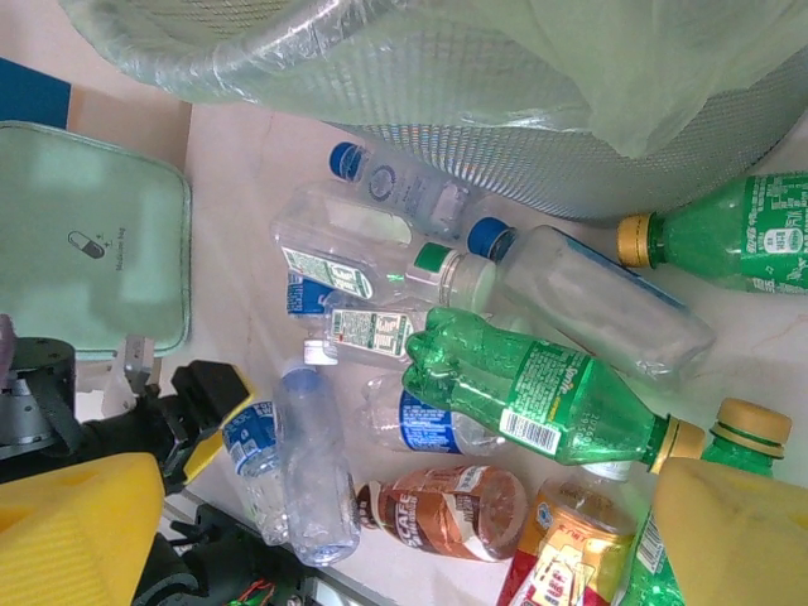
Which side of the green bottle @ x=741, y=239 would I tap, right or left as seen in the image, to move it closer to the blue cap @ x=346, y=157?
Right.
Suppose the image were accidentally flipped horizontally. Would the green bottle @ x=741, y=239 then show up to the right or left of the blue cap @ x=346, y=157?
Left.
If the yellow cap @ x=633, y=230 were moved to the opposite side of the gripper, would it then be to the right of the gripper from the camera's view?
No.
